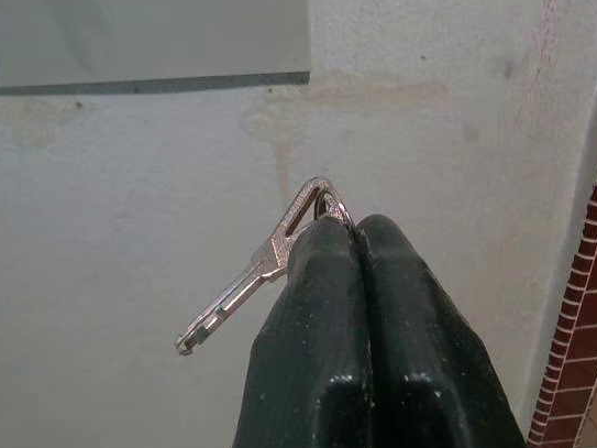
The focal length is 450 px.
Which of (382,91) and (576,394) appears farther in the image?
(576,394)

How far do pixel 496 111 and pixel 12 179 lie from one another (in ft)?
1.529

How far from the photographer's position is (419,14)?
36.8cm

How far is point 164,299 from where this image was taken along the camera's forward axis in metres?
0.491

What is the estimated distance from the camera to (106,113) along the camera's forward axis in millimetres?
399

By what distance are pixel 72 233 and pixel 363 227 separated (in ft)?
1.426

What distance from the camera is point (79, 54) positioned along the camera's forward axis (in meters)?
0.373

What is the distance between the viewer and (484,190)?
1.455ft

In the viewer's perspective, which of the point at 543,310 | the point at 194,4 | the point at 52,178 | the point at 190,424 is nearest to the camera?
the point at 194,4

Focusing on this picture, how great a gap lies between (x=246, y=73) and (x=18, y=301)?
35.5 cm

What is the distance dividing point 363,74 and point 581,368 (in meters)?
0.429

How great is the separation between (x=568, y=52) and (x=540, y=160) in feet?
0.336

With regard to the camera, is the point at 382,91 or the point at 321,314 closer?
the point at 321,314

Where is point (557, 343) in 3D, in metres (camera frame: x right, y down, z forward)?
(0.301, 0.139, 0.502)

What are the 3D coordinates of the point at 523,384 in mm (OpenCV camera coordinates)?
(293, 209, 567)

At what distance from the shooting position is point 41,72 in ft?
1.244

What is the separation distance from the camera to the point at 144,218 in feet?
1.467

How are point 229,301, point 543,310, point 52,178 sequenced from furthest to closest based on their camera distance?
point 543,310 > point 52,178 > point 229,301

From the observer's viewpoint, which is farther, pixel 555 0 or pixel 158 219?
pixel 158 219

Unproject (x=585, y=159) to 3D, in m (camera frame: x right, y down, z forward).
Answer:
(0.286, -0.065, 0.426)

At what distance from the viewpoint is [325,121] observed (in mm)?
407

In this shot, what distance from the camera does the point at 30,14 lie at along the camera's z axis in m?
0.358

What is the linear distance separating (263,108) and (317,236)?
13.27 inches
